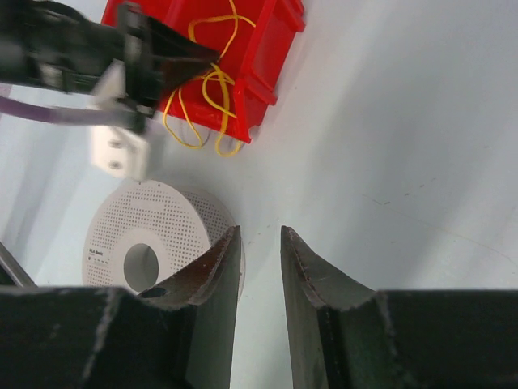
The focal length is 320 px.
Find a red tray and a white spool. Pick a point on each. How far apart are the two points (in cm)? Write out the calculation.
Red tray: pixel (254, 58), depth ≈ 30.2 cm
White spool: pixel (151, 227), depth ≈ 35.2 cm
Gap across the image ≈ 20.2 cm
Depth gap = 35.2 - 30.2 = 5.0 cm
Total distance = √(gap across the image² + depth gap²) = √(20.2² + 5.0²) = 20.8 cm
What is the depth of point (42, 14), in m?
0.22
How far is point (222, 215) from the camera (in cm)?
36.7
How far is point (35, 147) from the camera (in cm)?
57.7
